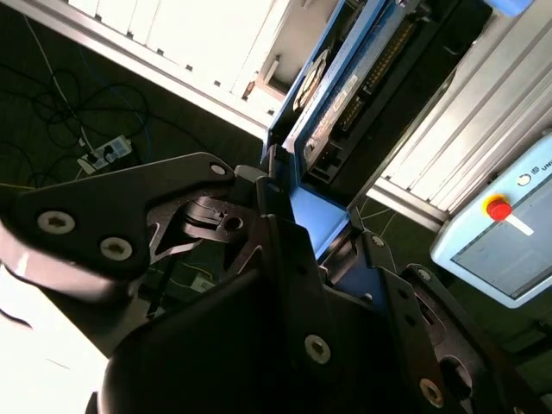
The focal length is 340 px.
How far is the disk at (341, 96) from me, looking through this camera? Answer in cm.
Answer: 13.3cm
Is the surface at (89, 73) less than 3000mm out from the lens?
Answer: Yes
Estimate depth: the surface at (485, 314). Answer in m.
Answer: 1.775m
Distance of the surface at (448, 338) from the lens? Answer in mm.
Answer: 103mm
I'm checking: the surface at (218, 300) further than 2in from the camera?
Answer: Yes
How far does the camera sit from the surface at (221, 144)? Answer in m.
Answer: 1.371m
